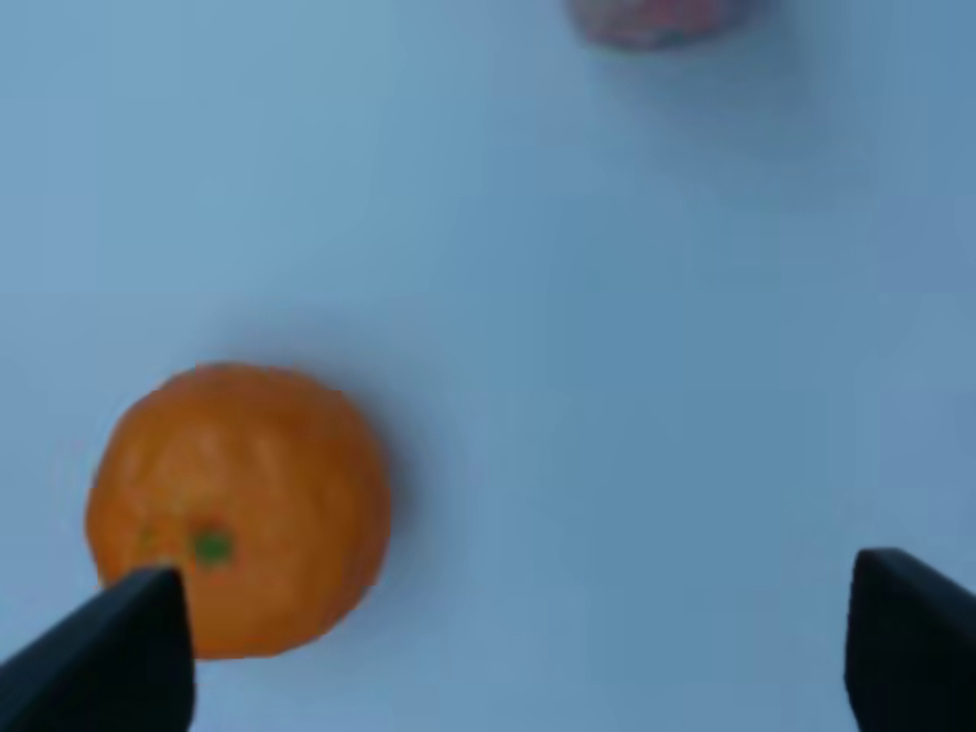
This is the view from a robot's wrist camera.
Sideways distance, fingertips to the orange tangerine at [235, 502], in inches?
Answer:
2.2 in left
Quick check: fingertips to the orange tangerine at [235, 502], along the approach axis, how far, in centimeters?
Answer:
7.0 cm
